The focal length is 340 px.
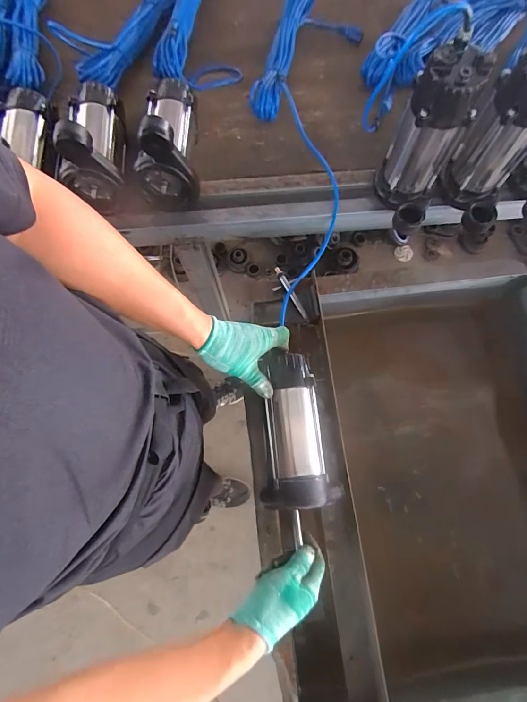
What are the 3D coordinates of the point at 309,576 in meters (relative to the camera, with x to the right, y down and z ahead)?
(0.059, 0.294, 0.410)

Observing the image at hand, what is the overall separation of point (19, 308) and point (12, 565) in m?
0.156

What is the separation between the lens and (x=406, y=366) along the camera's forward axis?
0.793 metres

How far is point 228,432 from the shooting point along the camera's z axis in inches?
53.63

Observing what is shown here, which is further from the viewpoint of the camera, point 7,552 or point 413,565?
point 413,565

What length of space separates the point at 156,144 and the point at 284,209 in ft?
0.845

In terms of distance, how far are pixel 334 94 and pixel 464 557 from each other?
106.3 centimetres

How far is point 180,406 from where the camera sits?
418 mm

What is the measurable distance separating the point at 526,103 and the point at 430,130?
0.429 feet

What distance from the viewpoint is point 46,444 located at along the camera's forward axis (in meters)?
0.233

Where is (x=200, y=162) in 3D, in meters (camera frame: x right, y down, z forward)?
(-0.134, -0.401, 0.774)

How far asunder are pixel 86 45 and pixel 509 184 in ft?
3.047

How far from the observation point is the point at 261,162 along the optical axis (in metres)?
0.754

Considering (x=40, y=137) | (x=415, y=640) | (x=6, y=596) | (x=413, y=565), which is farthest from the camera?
(x=40, y=137)

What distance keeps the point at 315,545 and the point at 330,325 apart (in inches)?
20.14

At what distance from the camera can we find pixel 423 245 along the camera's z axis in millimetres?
1626

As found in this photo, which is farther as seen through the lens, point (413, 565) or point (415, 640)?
point (413, 565)

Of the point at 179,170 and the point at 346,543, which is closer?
the point at 346,543

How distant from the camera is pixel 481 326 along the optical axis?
721 millimetres

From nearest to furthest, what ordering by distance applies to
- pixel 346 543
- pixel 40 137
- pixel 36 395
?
pixel 36 395 < pixel 346 543 < pixel 40 137

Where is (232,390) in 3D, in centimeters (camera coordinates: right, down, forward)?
(-12.3, 16.6, 133.9)

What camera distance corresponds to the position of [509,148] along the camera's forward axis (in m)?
0.613

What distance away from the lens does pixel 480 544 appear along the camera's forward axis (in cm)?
65.3
